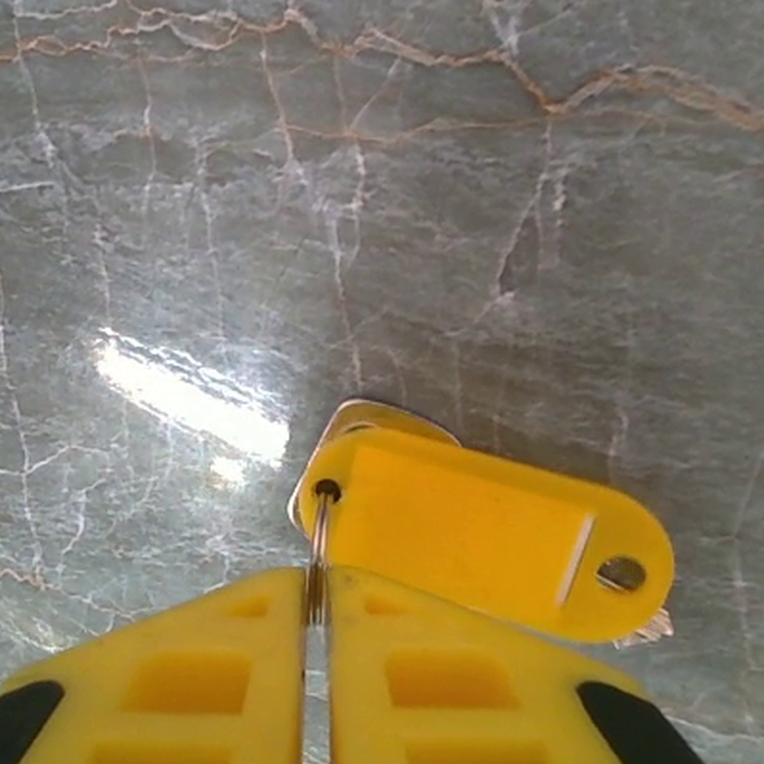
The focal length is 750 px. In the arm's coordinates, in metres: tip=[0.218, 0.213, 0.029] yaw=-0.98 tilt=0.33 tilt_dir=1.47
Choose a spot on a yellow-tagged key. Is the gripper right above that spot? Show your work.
Yellow-tagged key: at (481, 527)
Spot straight below the gripper: (332, 570)
Error right in the image ≈ 0.018 m
Error up in the image ≈ 0.009 m
Image right, in the arm's axes = (cos(yaw), sin(yaw)) = (cos(-0.98), sin(-0.98)) = (0.557, -0.830)
Image up, in the arm's axes = (-sin(yaw), cos(yaw)) = (0.830, 0.557)
Move = error right · image right + error up · image up = 0.018 · (0.557, -0.830) + 0.009 · (0.830, 0.557) = (0.017, -0.010) m
New position = tip + move = (0.218, 0.213) + (0.017, -0.010) = (0.235, 0.203) m
Length of the move = √(0.017² + (-0.010)²) = 0.01972 m
Lined up (within 0.02 m)? 0.01972 < 0.02, so yes
